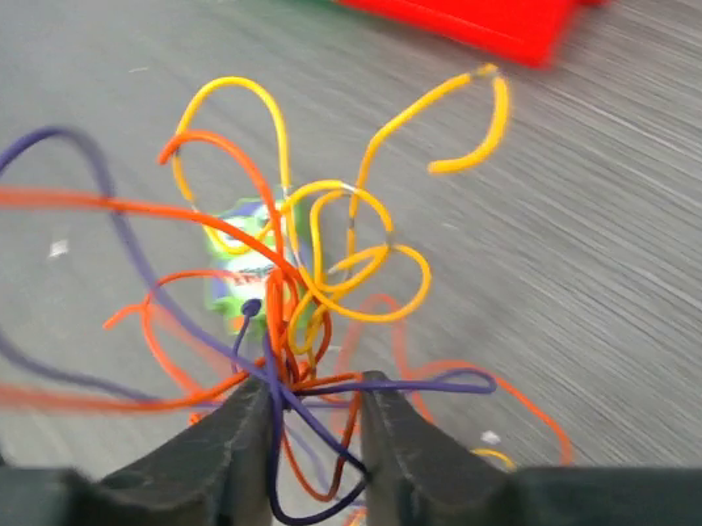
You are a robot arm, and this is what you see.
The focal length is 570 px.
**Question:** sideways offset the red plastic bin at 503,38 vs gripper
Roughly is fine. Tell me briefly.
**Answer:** Taken left-right from the claw, the red plastic bin at 503,38 is located 3 in right.

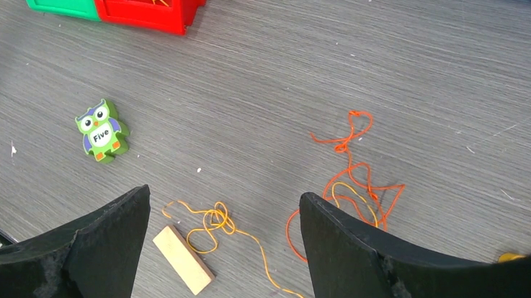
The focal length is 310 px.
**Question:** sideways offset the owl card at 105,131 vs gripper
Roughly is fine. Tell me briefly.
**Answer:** Taken left-right from the claw, the owl card at 105,131 is located 6 in left.

